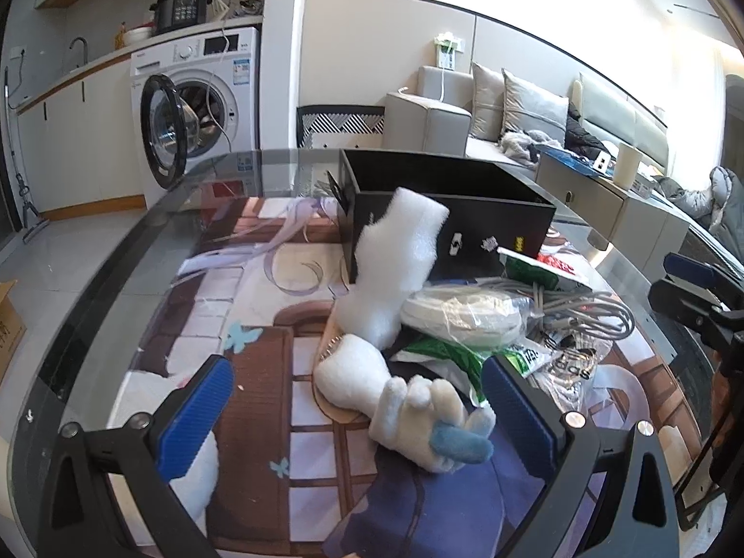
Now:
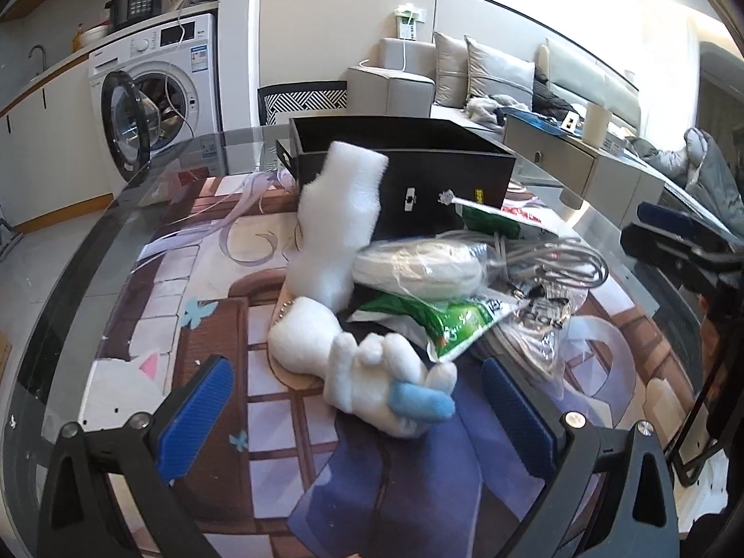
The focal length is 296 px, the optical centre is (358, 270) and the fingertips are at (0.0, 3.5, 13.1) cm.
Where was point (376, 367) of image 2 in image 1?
[423, 410]
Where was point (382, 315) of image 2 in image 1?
[426, 357]
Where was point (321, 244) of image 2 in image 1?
[375, 285]
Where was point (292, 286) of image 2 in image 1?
[340, 322]
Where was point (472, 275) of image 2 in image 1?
[513, 326]
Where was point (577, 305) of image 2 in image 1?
[602, 355]
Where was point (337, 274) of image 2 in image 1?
[387, 316]
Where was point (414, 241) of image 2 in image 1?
[459, 287]
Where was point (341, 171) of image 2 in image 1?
[404, 218]
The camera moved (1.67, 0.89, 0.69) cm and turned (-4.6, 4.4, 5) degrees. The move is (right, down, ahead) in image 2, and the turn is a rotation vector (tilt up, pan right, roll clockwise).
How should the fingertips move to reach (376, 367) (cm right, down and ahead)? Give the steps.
In image 1: (423, 410)
Lens distortion: too large to triangulate
Depth by eye: about 11.3 cm
Right of the camera = (x - centre x) * depth / focal length = (376 - 358) * 11.3 / 296 = 0.7 cm
Down from the camera = (y - centre y) * depth / focal length = (367 - 270) * 11.3 / 296 = 3.7 cm
From the fingertips = (right, down, depth) - fingertips = (0.7, 3.7, 11.3) - (0.0, 3.5, 13.1) = (0.7, 0.2, -1.8) cm
Would closing now pinch that exact spot? yes
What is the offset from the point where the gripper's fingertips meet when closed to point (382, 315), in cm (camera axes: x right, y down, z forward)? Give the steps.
In image 1: (426, 357)
Lens distortion: too large to triangulate
Depth by eye: about 15.4 cm
Right of the camera = (x - centre x) * depth / focal length = (382 - 358) * 15.4 / 296 = 1.2 cm
Down from the camera = (y - centre y) * depth / focal length = (315 - 270) * 15.4 / 296 = 2.3 cm
From the fingertips = (right, down, depth) - fingertips = (1.2, 2.3, 15.4) - (0.0, 3.5, 13.1) = (1.2, -1.2, 2.3) cm
Would closing now pinch that exact spot? no
